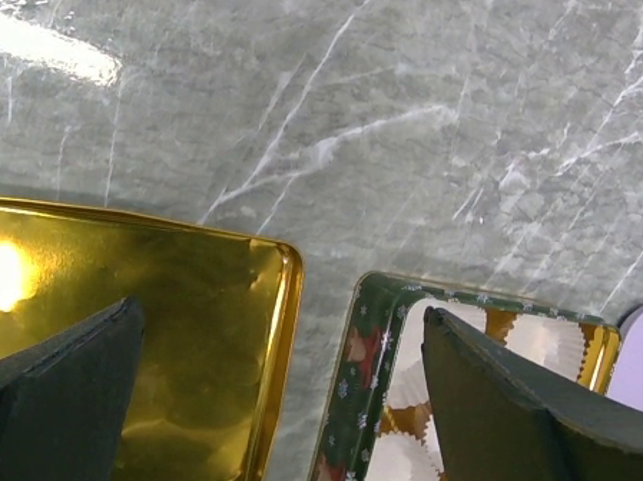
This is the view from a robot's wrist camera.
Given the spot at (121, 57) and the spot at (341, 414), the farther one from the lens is the spot at (341, 414).
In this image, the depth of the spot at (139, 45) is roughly 0.27 m.
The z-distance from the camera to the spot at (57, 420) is 0.10 m.
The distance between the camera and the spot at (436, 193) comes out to 0.35 m.
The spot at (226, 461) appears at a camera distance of 0.32 m.
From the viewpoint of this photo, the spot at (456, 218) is 0.36 m away.
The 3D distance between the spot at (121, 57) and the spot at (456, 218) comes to 0.22 m.
